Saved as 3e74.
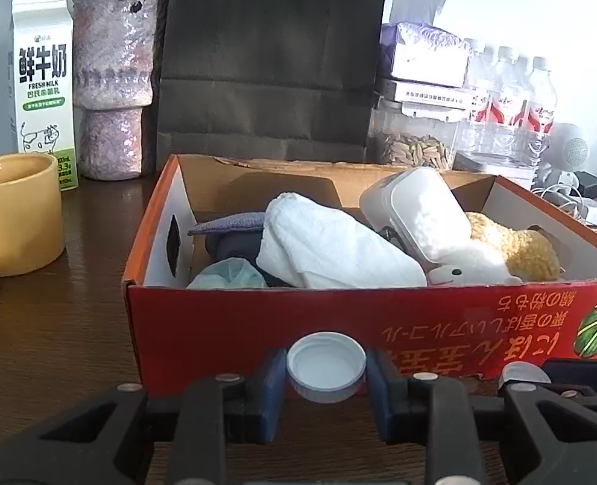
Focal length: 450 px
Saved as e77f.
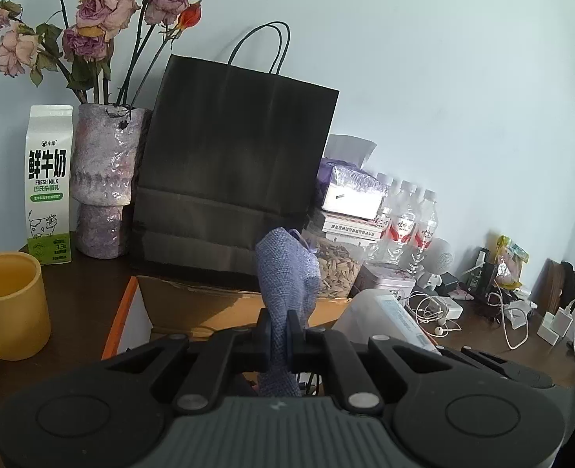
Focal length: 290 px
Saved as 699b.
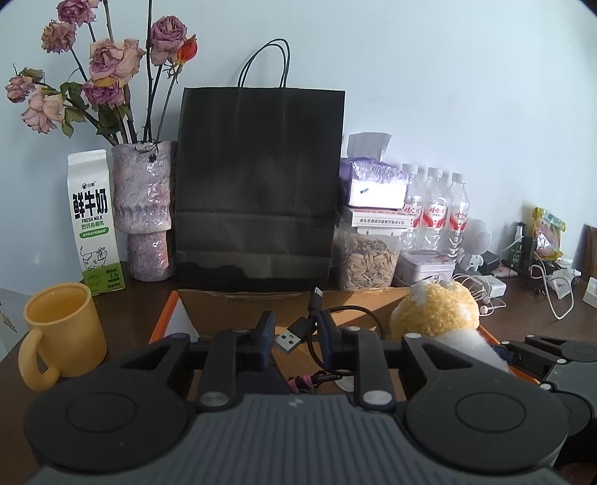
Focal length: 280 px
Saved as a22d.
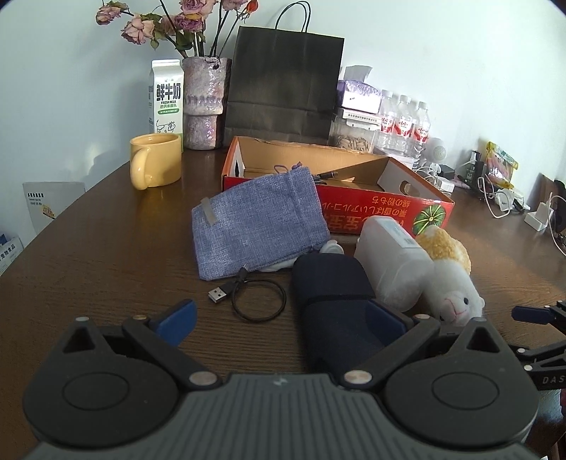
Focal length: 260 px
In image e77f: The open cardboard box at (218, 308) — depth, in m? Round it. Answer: approx. 0.31 meters
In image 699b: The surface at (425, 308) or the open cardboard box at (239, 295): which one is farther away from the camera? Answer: the open cardboard box at (239, 295)
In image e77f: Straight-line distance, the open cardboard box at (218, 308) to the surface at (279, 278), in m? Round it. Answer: approx. 0.18 meters
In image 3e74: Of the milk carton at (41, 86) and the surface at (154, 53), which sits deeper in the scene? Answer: the surface at (154, 53)
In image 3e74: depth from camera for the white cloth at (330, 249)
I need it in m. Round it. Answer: approx. 0.24 meters
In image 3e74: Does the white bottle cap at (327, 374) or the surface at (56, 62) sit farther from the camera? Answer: the surface at (56, 62)
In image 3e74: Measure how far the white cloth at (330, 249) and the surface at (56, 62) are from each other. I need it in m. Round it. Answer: approx. 0.40 meters
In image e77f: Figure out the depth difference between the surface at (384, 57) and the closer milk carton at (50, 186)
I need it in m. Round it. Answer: approx. 0.18 meters
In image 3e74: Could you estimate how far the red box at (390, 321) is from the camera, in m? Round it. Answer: approx. 0.21 meters
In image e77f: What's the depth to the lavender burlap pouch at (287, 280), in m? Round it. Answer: approx. 0.15 meters
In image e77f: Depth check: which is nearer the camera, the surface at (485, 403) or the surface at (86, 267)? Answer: the surface at (485, 403)
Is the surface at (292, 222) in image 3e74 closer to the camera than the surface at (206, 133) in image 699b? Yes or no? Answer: yes
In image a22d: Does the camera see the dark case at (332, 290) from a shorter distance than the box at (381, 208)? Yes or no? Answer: yes
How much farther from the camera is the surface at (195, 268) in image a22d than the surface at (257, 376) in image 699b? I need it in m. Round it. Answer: 0.05 meters
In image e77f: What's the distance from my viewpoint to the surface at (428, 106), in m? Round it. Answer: approx. 0.53 meters
